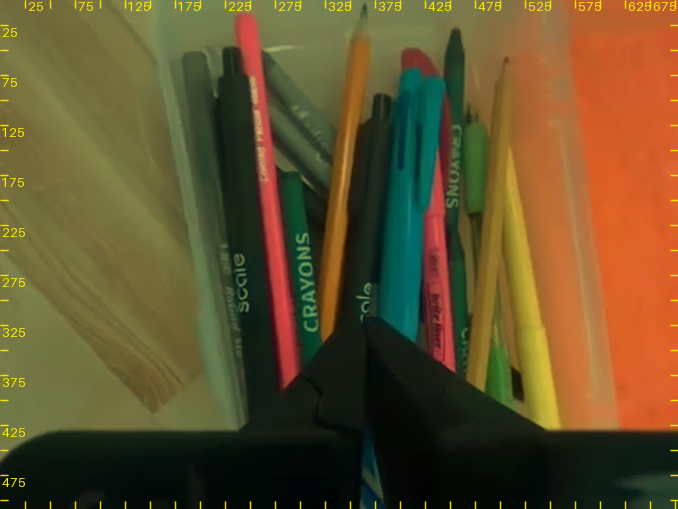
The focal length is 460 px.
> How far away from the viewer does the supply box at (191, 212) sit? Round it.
Its depth is about 16 centimetres.
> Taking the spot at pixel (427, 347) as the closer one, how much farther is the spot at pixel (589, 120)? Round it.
I'd say 5 centimetres.
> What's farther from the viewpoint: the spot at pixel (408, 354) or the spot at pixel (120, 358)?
The spot at pixel (120, 358) is the more distant one.
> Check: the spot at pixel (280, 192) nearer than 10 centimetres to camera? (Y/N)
N
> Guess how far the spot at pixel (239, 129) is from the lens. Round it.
It's 14 centimetres away.
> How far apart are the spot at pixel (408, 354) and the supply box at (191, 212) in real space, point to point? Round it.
Straight line: 10 centimetres.
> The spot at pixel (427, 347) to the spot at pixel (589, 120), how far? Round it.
Straight line: 13 centimetres.
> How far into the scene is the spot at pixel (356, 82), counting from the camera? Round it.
About 16 centimetres.
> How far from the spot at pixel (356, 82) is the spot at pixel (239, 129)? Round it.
The distance is about 5 centimetres.
